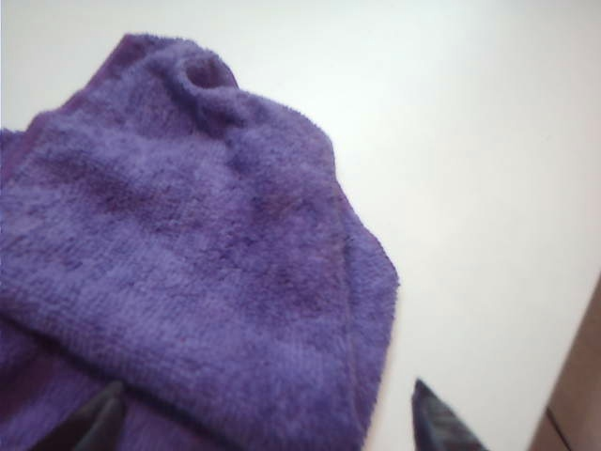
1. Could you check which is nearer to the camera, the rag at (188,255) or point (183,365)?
That's point (183,365).
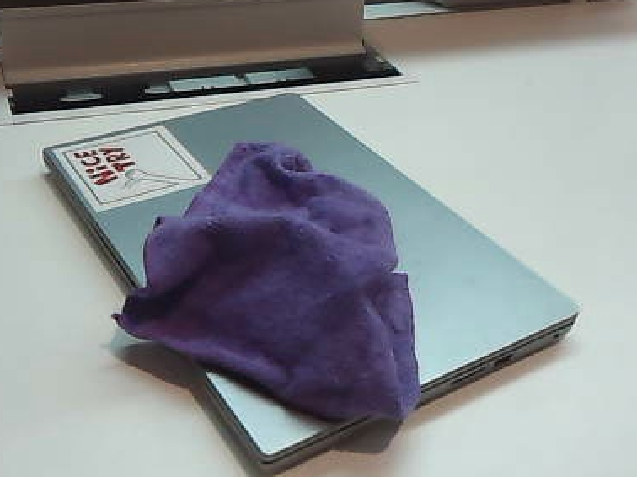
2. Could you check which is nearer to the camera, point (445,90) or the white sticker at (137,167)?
That's the white sticker at (137,167).
